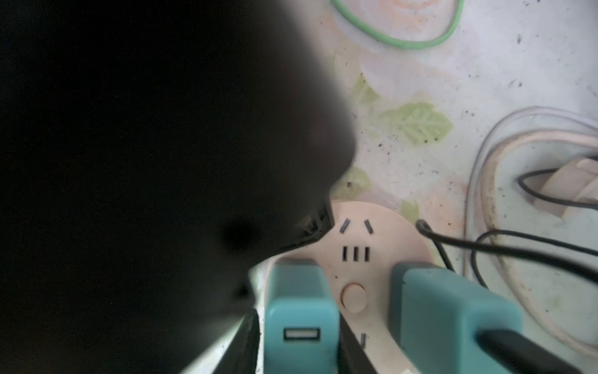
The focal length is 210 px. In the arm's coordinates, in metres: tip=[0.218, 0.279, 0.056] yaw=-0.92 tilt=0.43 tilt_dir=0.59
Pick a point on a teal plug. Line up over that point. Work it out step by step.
Teal plug: pixel (301, 288)
Spot straight below the gripper: (290, 317)
Error right in the picture ≈ 0.003 m
Error up in the picture ≈ 0.019 m
Picture right, in the arm's axes = (cos(yaw), sin(yaw)) = (cos(-0.92), sin(-0.92)) = (0.606, -0.796)
Picture up, in the arm's axes = (-sin(yaw), cos(yaw)) = (0.796, 0.606)
Move = error right × picture right + error up × picture up = 0.003 × (0.606, -0.796) + 0.019 × (0.796, 0.606) = (0.017, 0.009) m
Target = tip + move = (0.218, 0.279) + (0.017, 0.009) = (0.235, 0.288) m
Length of the move = √(0.017² + 0.009²) = 0.019 m
Lined up before moving (within 0.02 m)? 0.019 < 0.02, so yes
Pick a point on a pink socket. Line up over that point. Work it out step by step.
Pink socket: pixel (356, 236)
Spot straight below the gripper: (290, 317)
Error right in the picture ≈ 0.037 m
Error up in the picture ≈ 0.030 m
Picture right, in the arm's axes = (cos(yaw), sin(yaw)) = (cos(-0.92), sin(-0.92)) = (0.606, -0.796)
Picture up, in the arm's axes = (-sin(yaw), cos(yaw)) = (0.796, 0.606)
Move = error right × picture right + error up × picture up = 0.037 × (0.606, -0.796) + 0.030 × (0.796, 0.606) = (0.046, -0.011) m
Target = tip + move = (0.218, 0.279) + (0.046, -0.011) = (0.264, 0.268) m
Length of the move = √(0.046² + (-0.011)²) = 0.047 m
Lined up before moving (within 0.02 m)? 0.047 ≥ 0.02, so no
